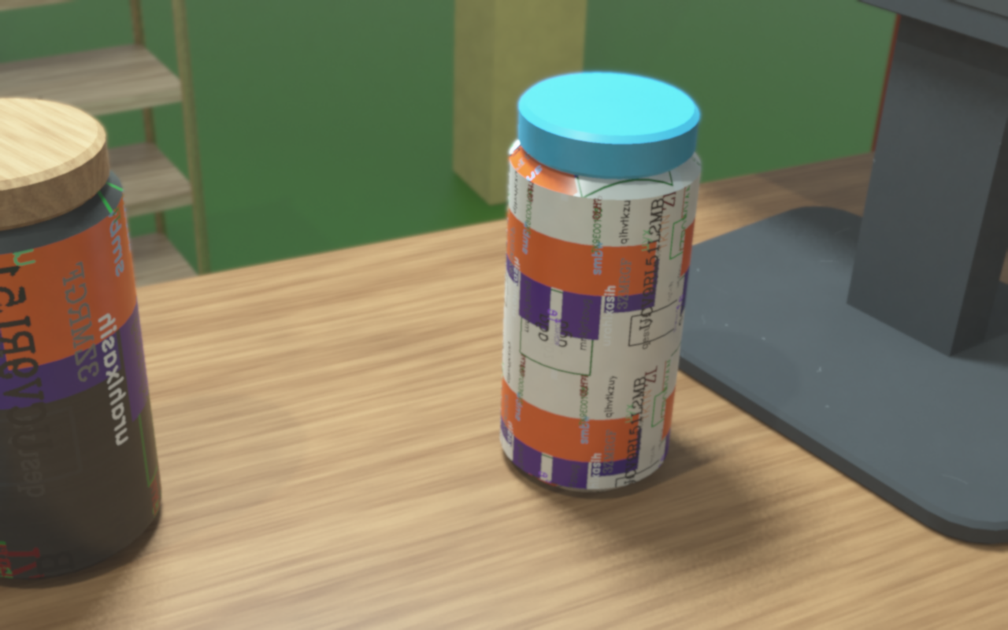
Quick one: depth of the spot at <691, 89>?
[A] 3371 millimeters
[B] 6171 millimeters
A
Quick one: depth of the jar at <596, 277>?
[A] 424 millimeters
[B] 226 millimeters
[C] 798 millimeters
[D] 1499 millimeters
A
Quick one: depth of the spot at <111, 401>?
[A] 889 millimeters
[B] 1941 millimeters
[C] 407 millimeters
C
